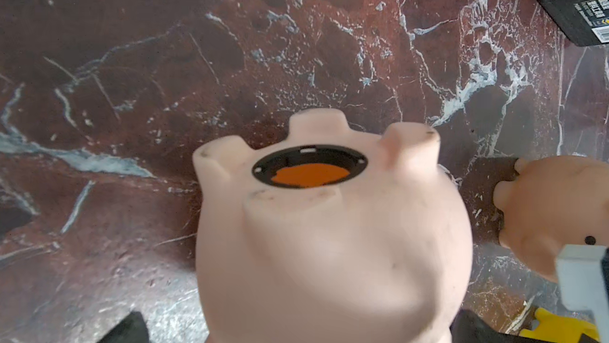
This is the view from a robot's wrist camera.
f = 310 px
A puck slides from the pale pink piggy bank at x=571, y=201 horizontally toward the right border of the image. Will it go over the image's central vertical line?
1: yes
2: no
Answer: 2: no
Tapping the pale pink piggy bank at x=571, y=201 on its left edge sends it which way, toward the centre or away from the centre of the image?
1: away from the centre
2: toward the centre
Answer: 1: away from the centre
